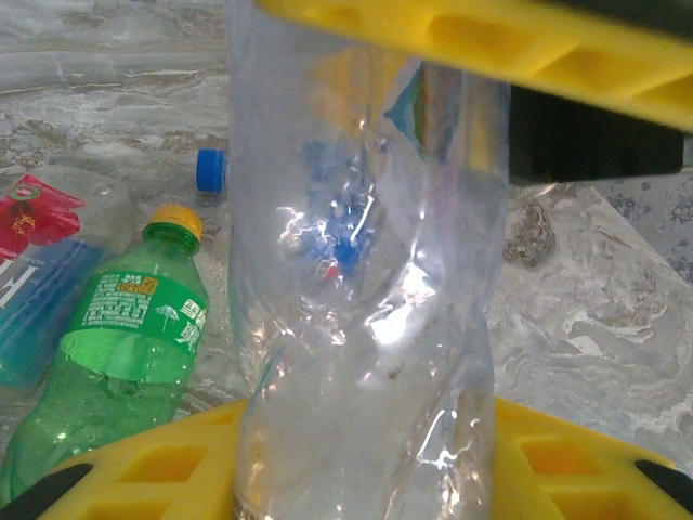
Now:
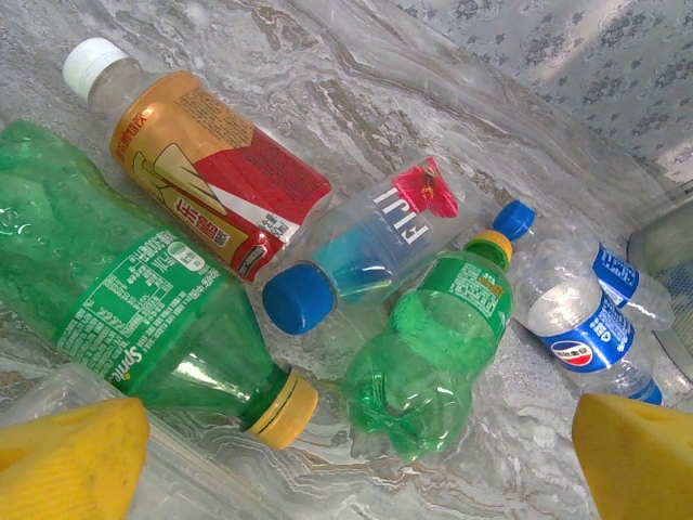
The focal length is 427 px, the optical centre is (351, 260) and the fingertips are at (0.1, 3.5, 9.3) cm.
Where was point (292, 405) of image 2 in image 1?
out of view
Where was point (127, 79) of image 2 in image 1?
out of view
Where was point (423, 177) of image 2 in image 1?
[13, 207]
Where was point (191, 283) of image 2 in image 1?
out of view
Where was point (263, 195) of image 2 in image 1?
out of view
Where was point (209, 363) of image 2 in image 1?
out of view
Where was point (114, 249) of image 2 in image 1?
out of view
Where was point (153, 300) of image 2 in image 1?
out of view
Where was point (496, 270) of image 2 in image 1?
[148, 259]
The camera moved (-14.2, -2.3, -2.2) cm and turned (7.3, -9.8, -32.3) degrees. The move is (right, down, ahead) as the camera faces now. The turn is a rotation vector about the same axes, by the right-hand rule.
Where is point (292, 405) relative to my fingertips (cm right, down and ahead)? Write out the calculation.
In image 1: out of view, so can't triangulate
Depth ≈ 16.7 cm
Right of the camera = (x - centre x) * depth / focal length = (292 - 351) * 16.7 / 427 = -2.3 cm
Down from the camera = (y - centre y) * depth / focal length = (405 - 260) * 16.7 / 427 = 5.7 cm
From the fingertips = (right, down, depth) - fingertips = (-2.3, 5.7, 16.7) - (0.1, 3.5, 9.3) = (-2.4, 2.2, 7.4) cm
Between the fingers? no
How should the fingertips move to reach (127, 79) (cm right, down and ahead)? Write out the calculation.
In image 1: out of view, so can't triangulate
Depth ≈ 19.2 cm
Right of the camera ≈ -10.3 cm
Down from the camera ≈ -8.3 cm
From the fingertips = (right, down, depth) - fingertips = (-10.3, -8.3, 19.2) - (0.1, 3.5, 9.3) = (-10.4, -11.8, 9.9) cm
Between the fingers? no
